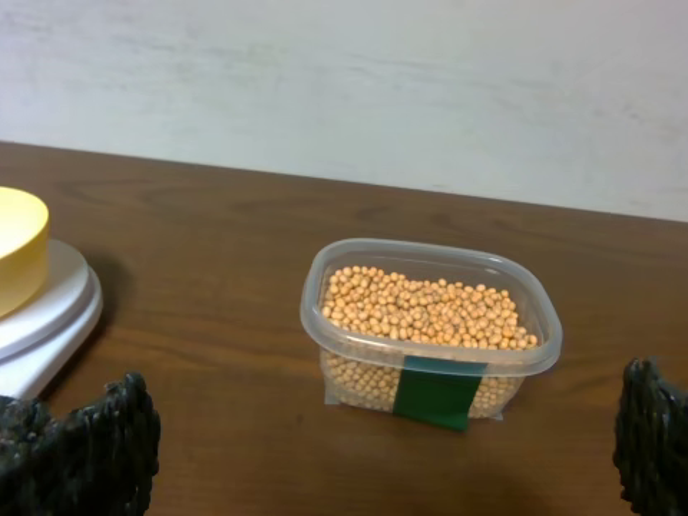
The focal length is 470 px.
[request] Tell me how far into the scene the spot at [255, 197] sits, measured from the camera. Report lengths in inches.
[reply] Depth: 21.9 in.
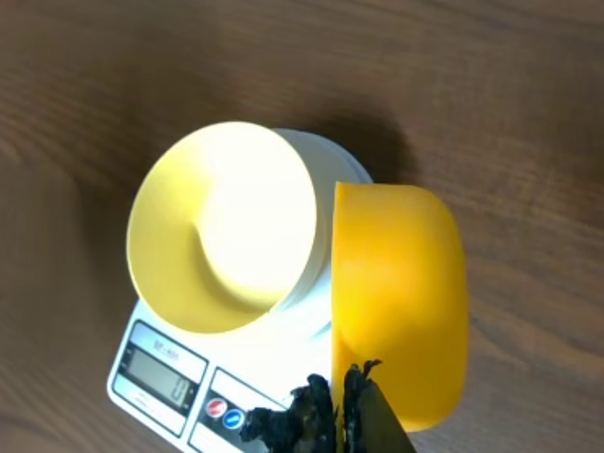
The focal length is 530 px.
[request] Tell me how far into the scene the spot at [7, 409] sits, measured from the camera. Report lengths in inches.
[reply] Depth: 16.7 in.
